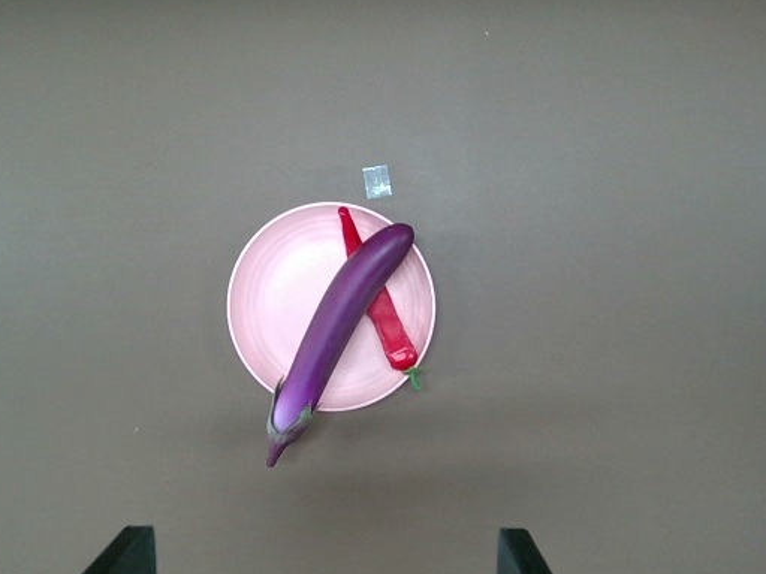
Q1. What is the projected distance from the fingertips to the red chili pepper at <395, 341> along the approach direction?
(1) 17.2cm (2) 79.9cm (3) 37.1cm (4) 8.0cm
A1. (3) 37.1cm

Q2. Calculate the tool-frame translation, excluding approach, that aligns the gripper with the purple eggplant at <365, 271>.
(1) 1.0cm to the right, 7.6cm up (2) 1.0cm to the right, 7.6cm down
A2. (1) 1.0cm to the right, 7.6cm up

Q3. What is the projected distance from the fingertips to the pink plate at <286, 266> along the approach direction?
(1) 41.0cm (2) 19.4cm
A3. (1) 41.0cm

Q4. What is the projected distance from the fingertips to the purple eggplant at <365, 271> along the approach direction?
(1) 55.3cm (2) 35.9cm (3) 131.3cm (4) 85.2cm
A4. (2) 35.9cm

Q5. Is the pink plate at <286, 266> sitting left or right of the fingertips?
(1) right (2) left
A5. (2) left

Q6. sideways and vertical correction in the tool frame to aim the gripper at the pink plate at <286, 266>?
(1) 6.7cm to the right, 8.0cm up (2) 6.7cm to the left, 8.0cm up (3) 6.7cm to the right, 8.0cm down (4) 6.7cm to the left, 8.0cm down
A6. (2) 6.7cm to the left, 8.0cm up

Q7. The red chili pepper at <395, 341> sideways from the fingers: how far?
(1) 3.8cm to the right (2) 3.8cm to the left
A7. (1) 3.8cm to the right

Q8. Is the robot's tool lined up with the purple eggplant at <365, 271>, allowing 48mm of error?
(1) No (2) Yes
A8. (1) No

